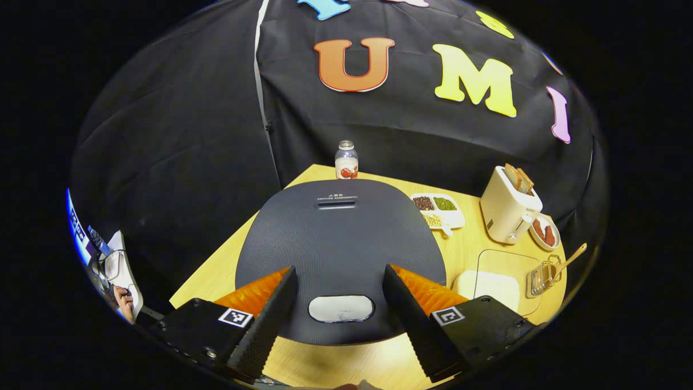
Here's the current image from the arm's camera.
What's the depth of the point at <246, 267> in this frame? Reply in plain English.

The point at <246, 267> sits about 14.4 centimeters away.

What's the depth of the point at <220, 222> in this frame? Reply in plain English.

The point at <220, 222> sits about 71.2 centimeters away.

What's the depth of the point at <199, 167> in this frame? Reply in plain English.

The point at <199, 167> sits about 55.7 centimeters away.

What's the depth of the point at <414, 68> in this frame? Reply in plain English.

The point at <414, 68> sits about 45.0 centimeters away.

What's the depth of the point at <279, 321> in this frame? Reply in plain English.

The point at <279, 321> sits about 8.4 centimeters away.

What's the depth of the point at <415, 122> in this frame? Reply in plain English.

The point at <415, 122> sits about 55.5 centimeters away.

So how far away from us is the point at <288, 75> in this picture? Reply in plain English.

Estimated at 58.6 centimeters.

